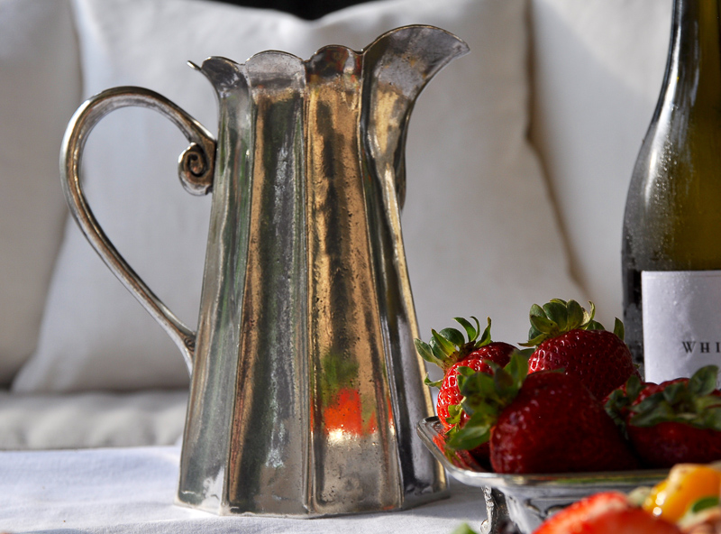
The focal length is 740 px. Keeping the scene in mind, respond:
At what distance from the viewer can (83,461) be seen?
0.52m

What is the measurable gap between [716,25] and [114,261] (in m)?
0.49

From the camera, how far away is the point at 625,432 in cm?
26

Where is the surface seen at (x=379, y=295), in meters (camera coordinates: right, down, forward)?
(0.01, 0.02, 0.40)

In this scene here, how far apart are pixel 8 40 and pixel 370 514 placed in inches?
30.2

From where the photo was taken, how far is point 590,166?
91 centimetres

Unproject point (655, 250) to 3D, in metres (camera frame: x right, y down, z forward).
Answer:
(0.25, -0.01, 0.63)

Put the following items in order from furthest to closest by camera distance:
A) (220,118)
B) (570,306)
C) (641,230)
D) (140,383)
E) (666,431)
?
(140,383)
(641,230)
(220,118)
(570,306)
(666,431)

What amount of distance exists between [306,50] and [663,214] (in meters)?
0.44

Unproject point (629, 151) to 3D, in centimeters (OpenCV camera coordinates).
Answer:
(32, -14, 89)

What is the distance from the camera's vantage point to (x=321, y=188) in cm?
40

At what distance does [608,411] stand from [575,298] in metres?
0.60

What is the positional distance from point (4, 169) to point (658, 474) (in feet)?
2.73

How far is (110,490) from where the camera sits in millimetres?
473

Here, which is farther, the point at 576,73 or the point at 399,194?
the point at 576,73

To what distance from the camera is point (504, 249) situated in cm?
85

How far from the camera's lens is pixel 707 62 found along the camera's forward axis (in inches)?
23.5

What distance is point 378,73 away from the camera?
1.33 ft

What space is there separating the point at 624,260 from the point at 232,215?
40cm

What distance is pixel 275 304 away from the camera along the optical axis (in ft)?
1.29

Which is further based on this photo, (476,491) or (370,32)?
(370,32)

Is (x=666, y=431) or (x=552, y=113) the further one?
(x=552, y=113)

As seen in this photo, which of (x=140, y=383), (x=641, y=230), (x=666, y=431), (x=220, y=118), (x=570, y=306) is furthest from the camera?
(x=140, y=383)
